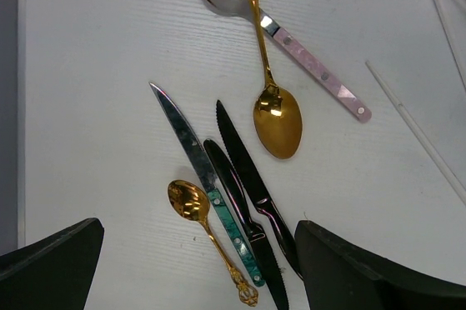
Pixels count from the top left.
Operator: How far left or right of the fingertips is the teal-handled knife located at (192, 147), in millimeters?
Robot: 11 millimeters left.
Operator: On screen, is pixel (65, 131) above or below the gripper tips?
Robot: Above.
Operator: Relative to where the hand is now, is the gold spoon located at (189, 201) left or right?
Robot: Left.
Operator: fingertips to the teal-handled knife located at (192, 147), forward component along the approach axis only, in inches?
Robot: ~6.0 inches.
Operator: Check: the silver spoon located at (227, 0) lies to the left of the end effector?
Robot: No.
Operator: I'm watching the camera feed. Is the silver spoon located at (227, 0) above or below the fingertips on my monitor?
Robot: Above.
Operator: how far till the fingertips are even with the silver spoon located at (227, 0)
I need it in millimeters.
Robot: ~218 millimeters.
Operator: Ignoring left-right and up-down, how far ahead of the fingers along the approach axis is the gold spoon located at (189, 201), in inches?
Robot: ~4.4 inches.
